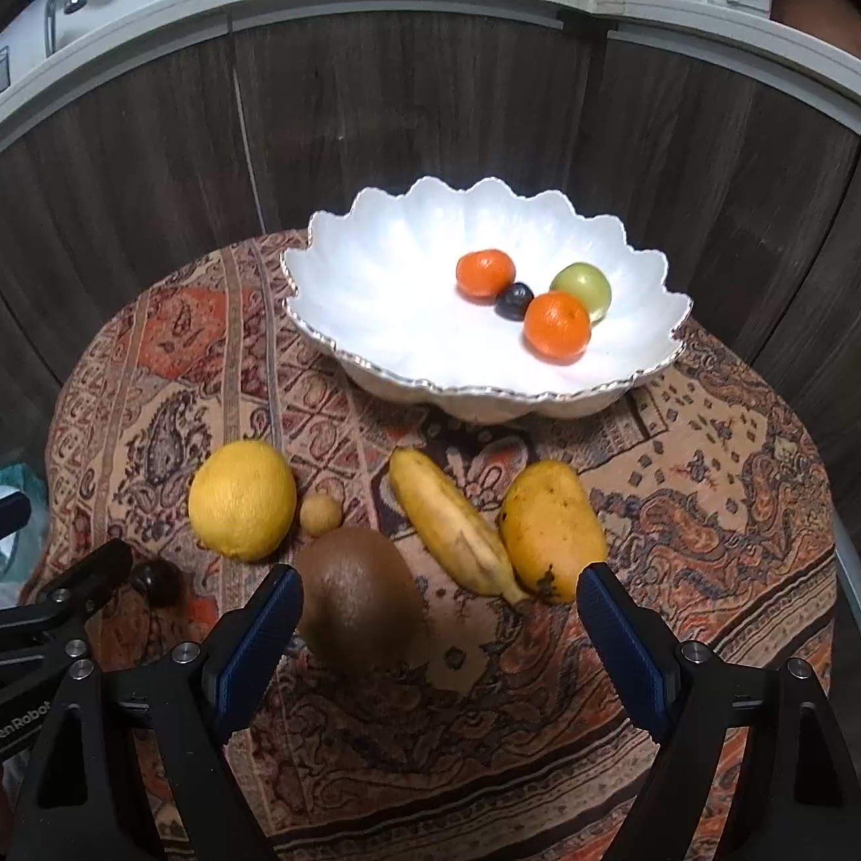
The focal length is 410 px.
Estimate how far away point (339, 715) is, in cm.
15.7
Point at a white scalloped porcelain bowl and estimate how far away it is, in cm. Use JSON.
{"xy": [375, 297], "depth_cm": 30.1}
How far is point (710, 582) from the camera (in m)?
0.193
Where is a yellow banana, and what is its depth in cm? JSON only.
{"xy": [467, 548], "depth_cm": 18.4}
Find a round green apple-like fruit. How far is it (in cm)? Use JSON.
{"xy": [585, 282], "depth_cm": 26.8}
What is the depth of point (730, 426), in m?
0.255
